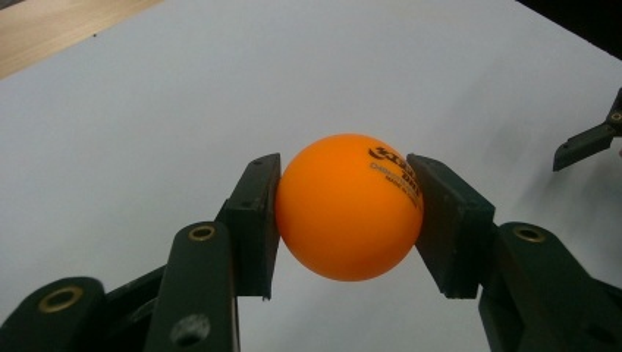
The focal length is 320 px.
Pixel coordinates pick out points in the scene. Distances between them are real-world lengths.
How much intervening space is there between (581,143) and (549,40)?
0.707 ft

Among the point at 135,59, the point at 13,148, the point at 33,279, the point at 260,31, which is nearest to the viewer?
the point at 33,279

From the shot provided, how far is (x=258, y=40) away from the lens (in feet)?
0.995

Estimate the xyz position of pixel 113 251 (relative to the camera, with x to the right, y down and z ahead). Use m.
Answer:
(-0.127, 0.048, 0.203)

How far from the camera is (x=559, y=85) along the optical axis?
0.337 meters

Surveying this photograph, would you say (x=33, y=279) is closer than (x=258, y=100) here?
Yes

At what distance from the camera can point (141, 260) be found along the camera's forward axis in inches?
7.99

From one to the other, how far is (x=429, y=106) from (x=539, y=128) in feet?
0.370

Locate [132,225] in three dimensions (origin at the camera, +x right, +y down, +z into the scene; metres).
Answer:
(-0.119, 0.033, 0.212)

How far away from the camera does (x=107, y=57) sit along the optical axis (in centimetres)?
27.0

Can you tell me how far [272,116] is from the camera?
0.876 ft

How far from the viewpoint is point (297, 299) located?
0.673ft

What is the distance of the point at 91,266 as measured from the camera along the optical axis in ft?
0.649

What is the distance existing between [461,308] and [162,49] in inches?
12.56

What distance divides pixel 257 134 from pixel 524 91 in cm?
27.7

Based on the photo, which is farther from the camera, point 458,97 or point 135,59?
point 458,97

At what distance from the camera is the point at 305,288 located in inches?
8.23
